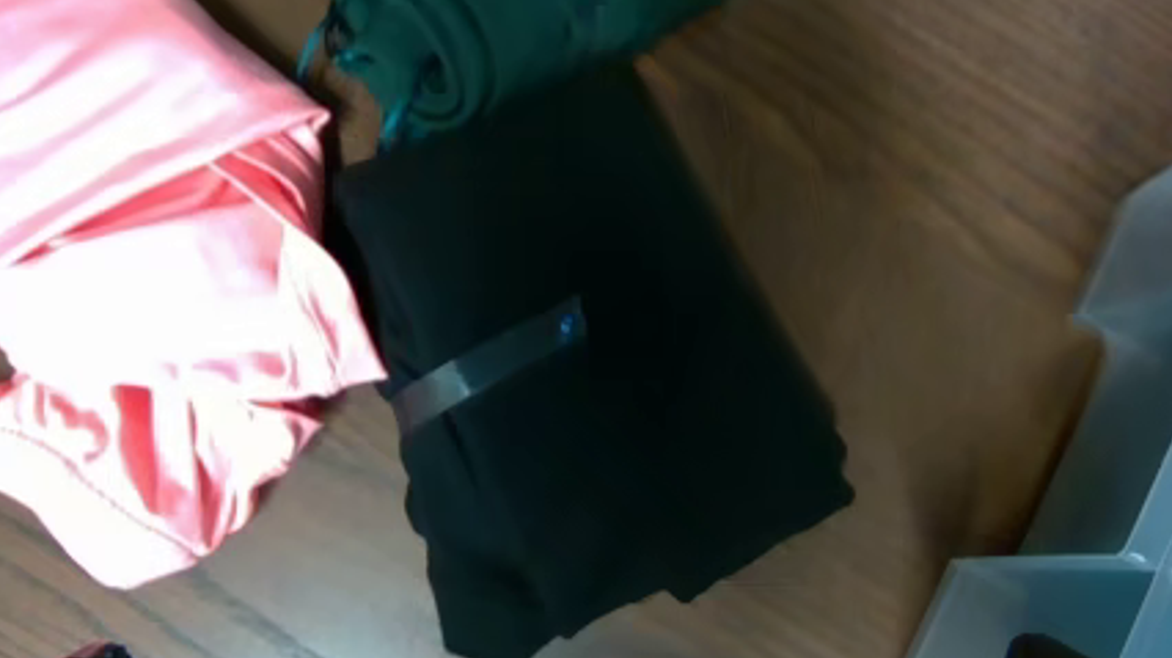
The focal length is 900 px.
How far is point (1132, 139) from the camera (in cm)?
35.2
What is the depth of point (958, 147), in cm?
34.7
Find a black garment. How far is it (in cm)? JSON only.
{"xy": [620, 474], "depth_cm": 27.6}
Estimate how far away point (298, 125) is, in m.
0.303
